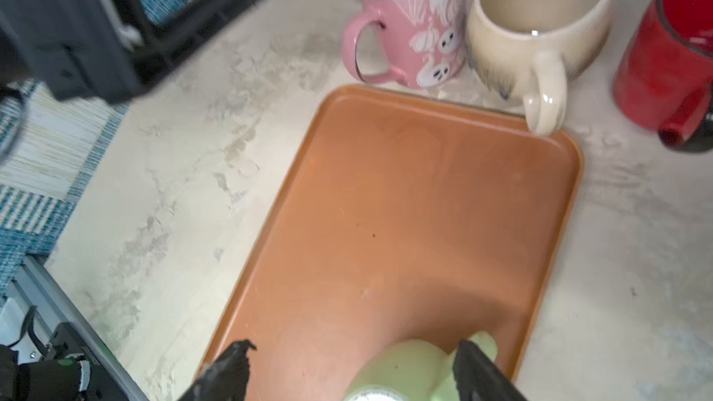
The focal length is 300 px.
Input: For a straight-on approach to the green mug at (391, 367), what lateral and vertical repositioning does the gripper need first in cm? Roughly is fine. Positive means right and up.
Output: (+3, -8)
